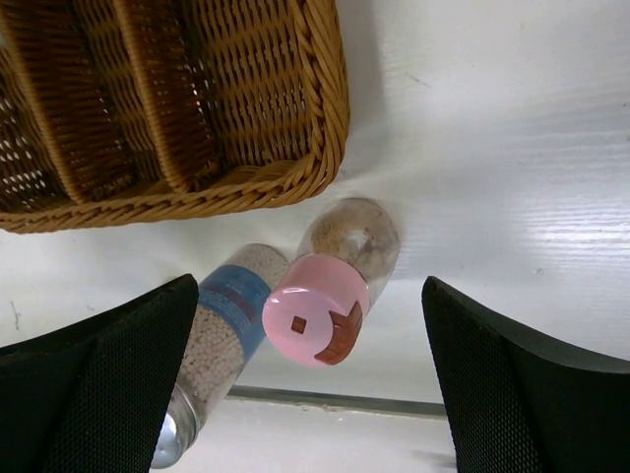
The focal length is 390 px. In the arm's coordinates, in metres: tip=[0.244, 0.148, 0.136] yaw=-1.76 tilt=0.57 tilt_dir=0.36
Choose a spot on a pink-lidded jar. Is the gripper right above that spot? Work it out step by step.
Pink-lidded jar: pixel (340, 271)
Going straight down, the gripper lands at: (374, 195)
Error right in the picture: about 0.002 m
Error up in the picture: about -0.014 m
Picture right, in the arm's axes = (cos(yaw), sin(yaw)) = (cos(-1.76), sin(-1.76)) = (-0.188, -0.982)
Picture up, in the arm's axes = (-sin(yaw), cos(yaw)) = (0.982, -0.188)
Move = error right * picture right + error up * picture up = 0.002 * (-0.188, -0.982) + (-0.014) * (0.982, -0.188) = (-0.014, 0.001) m
New position = tip + move = (0.244, 0.148) + (-0.014, 0.001) = (0.230, 0.149) m
Length of the move = sqrt((-0.014)^2 + 0.001^2) = 0.014 m
Lined up (within 0.02 m)? 0.014 < 0.02, so yes
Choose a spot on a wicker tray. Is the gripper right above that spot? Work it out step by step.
Wicker tray: pixel (150, 110)
Going straight down, the gripper lands at: (374, 195)
Error right in the picture: about -0.113 m
Error up in the picture: about 0.056 m
Picture right, in the arm's axes = (cos(yaw), sin(yaw)) = (cos(-1.76), sin(-1.76)) = (-0.188, -0.982)
Picture up, in the arm's axes = (-sin(yaw), cos(yaw)) = (0.982, -0.188)
Move = error right * picture right + error up * picture up = -0.113 * (-0.188, -0.982) + 0.056 * (0.982, -0.188) = (0.076, 0.100) m
New position = tip + move = (0.244, 0.148) + (0.076, 0.100) = (0.320, 0.248) m
Length of the move = sqrt(0.076^2 + 0.100^2) = 0.126 m
Lined up (within 0.02 m)? 0.126 >= 0.02, so no
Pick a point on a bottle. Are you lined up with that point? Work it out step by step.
Bottle: pixel (226, 335)
Going straight down, the gripper lands at: (374, 195)
Error right in the picture: about -0.062 m
Error up in the picture: about -0.063 m
Picture right, in the arm's axes = (cos(yaw), sin(yaw)) = (cos(-1.76), sin(-1.76)) = (-0.188, -0.982)
Picture up, in the arm's axes = (-sin(yaw), cos(yaw)) = (0.982, -0.188)
Move = error right * picture right + error up * picture up = -0.062 * (-0.188, -0.982) + (-0.063) * (0.982, -0.188) = (-0.050, 0.073) m
New position = tip + move = (0.244, 0.148) + (-0.050, 0.073) = (0.194, 0.221) m
Length of the move = sqrt((-0.050)^2 + 0.073^2) = 0.088 m
Lined up (within 0.02 m)? 0.088 >= 0.02, so no
